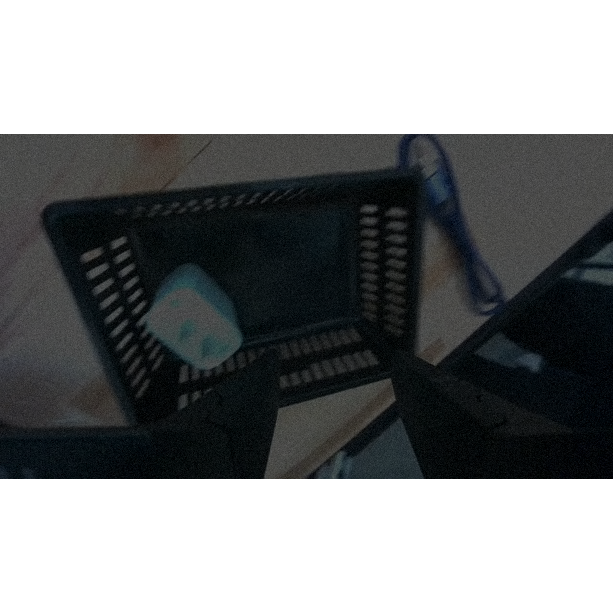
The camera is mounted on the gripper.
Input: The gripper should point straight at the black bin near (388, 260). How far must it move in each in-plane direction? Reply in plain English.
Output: You'd go 0.033 m right and 0.023 m up.
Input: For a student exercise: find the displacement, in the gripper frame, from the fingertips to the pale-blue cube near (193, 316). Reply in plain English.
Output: You'd move 0.061 m left, 0.006 m up and 0.030 m forward.
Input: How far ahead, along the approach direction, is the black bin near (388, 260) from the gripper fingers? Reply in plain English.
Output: 0.071 m more.
